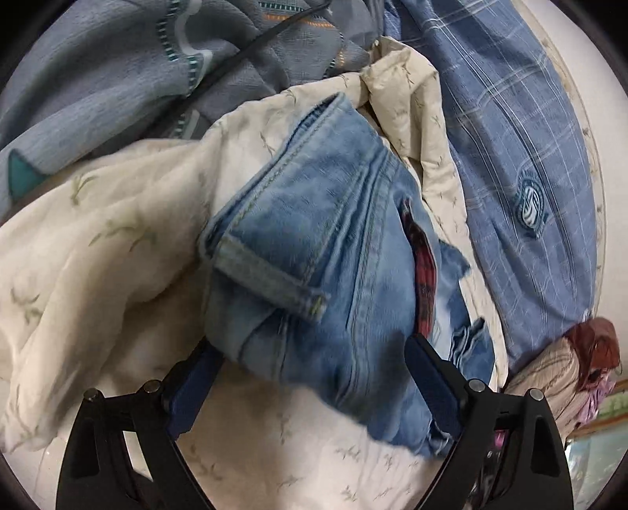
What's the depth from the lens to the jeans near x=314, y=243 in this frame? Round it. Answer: Looks like 4in.
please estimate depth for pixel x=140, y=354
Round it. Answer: It's about 3in away.
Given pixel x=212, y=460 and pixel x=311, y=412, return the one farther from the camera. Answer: Pixel x=311, y=412, by depth.
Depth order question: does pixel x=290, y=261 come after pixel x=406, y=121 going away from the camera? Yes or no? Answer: no
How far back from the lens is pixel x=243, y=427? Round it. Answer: Approximately 4in.
